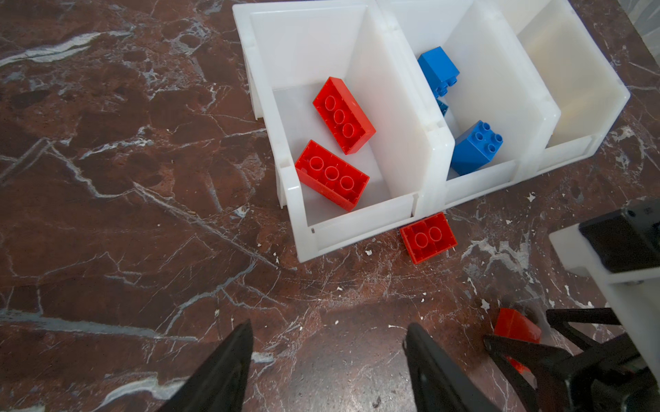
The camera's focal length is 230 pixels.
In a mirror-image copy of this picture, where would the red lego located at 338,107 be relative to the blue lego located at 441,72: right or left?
Right

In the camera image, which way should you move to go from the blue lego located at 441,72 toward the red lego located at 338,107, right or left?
Left

